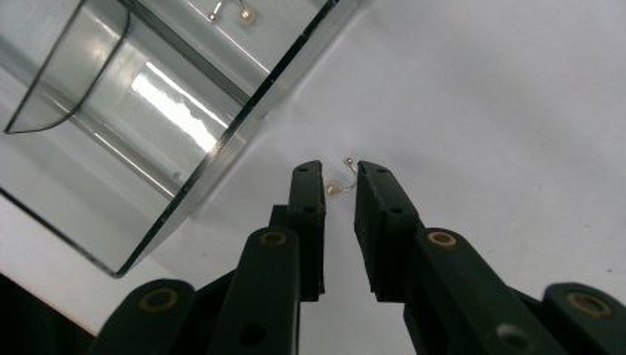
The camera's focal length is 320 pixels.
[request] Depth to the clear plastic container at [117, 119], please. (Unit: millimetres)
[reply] 126
